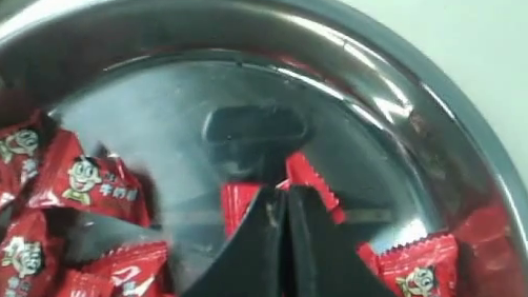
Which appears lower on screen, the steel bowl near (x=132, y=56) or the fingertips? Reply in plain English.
In the frame, the fingertips appear lower than the steel bowl near (x=132, y=56).
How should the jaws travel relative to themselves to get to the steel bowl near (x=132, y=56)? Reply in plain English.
You'd move 5.8 centimeters left, 1.4 centimeters up and 8.6 centimeters forward.
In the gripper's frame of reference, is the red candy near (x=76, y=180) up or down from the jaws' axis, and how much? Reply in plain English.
The gripper's vertical error to the red candy near (x=76, y=180), expressed in its own frame, is 2.1 centimeters down.
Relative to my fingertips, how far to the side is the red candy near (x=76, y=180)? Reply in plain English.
7.2 centimeters left, more or less.
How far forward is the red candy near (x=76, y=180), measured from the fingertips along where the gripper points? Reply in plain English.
About 5.4 centimeters along the axis.
